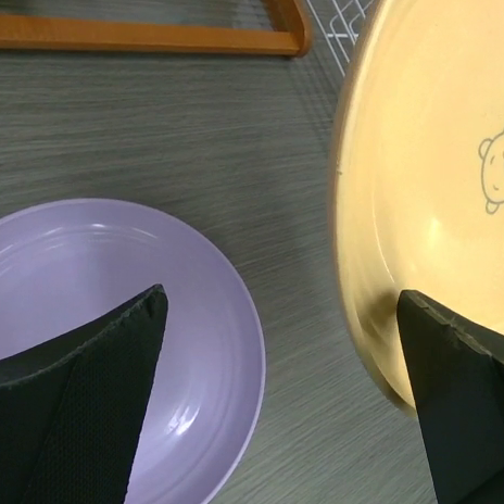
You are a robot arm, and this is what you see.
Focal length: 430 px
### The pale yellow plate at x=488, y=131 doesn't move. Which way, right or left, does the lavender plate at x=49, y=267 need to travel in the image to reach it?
right

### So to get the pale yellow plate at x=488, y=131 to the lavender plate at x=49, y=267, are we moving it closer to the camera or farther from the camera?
farther

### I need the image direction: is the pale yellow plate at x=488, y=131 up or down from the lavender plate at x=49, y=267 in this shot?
up

